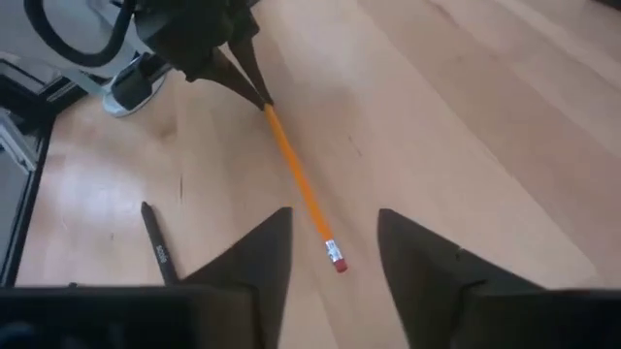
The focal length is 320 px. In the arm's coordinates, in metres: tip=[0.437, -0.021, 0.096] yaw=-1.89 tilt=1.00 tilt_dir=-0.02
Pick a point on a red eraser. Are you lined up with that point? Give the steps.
Red eraser: at (340, 265)
Where the gripper would land if lowered straight down: (397, 290)
Offset right in the image: about -0.035 m
Offset up in the image: about 0.019 m
Image right, in the arm's axes = (cos(yaw), sin(yaw)) = (cos(-1.89), sin(-1.89)) = (-0.314, -0.949)
Image up, in the arm's axes = (-sin(yaw), cos(yaw)) = (0.949, -0.314)
Move = offset right * image right + offset up * image up = -0.035 * (-0.314, -0.949) + 0.019 * (0.949, -0.314) = (0.029, 0.027) m
New position = tip + move = (0.437, -0.021) + (0.029, 0.027) = (0.466, 0.006) m
Length of the move = sqrt(0.029^2 + 0.027^2) = 0.040 m
Lined up (within 0.02 m)? 0.040 >= 0.02, so no
